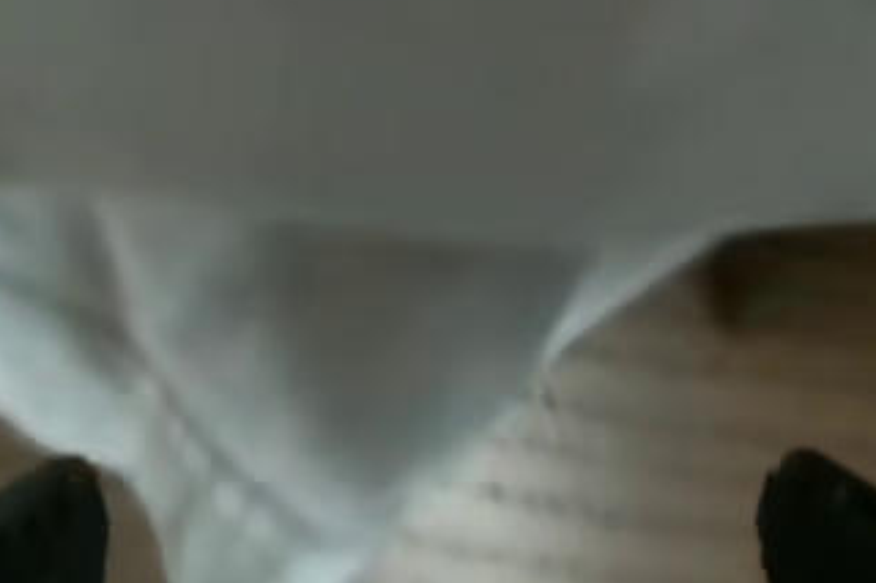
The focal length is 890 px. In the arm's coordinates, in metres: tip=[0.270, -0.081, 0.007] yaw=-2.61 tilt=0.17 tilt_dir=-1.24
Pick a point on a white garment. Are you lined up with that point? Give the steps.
White garment: at (190, 47)
Where the gripper would land: (423, 422)
Gap right in the image ≈ -0.026 m
Gap up in the image ≈ 0.047 m
Image right, in the arm's axes = (cos(yaw), sin(yaw)) = (cos(-2.61), sin(-2.61)) = (-0.862, -0.507)
Image up, in the arm's axes = (-sin(yaw), cos(yaw)) = (0.507, -0.862)
Move = gap right · image right + gap up · image up = -0.026 · (-0.862, -0.507) + 0.047 · (0.507, -0.862) = (0.046, -0.027) m
Target = tip + move = (0.270, -0.081) + (0.046, -0.027) = (0.316, -0.108) m
Distance to move = √(0.046² + (-0.027)²) = 0.053 m
Lined up (within 0.02 m)? 0.053 ≥ 0.02, so no
